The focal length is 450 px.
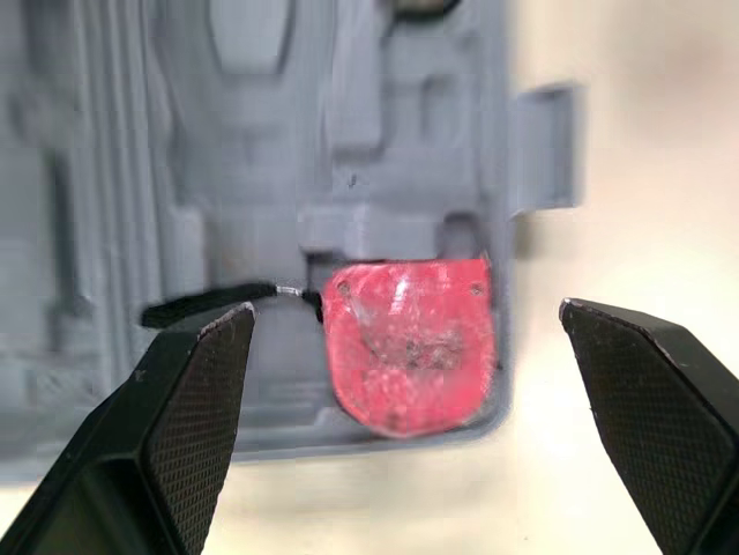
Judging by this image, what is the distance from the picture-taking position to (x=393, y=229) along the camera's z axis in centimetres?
15.6

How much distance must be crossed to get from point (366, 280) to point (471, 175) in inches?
2.10

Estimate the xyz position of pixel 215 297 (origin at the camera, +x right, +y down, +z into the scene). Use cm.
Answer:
(-5.0, 0.7, 14.9)

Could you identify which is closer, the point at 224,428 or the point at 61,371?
the point at 224,428

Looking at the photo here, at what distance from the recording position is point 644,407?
7.2 cm

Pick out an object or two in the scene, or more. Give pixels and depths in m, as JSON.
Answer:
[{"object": "pink tape measure", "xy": [409, 341], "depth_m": 0.152}]

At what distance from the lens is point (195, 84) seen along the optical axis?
0.149 m

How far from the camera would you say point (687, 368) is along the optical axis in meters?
0.066

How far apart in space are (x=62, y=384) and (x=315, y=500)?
9.8 centimetres

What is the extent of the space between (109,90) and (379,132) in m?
0.086

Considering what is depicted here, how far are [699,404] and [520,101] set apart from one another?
11.7cm

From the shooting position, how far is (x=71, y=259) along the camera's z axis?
14.4 centimetres

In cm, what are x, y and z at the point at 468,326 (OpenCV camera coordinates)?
(3.5, 1.7, 15.6)

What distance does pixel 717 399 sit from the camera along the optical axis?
60 mm

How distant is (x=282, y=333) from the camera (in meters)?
0.161

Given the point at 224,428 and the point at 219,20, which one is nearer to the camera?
the point at 224,428

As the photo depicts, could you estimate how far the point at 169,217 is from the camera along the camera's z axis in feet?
0.479
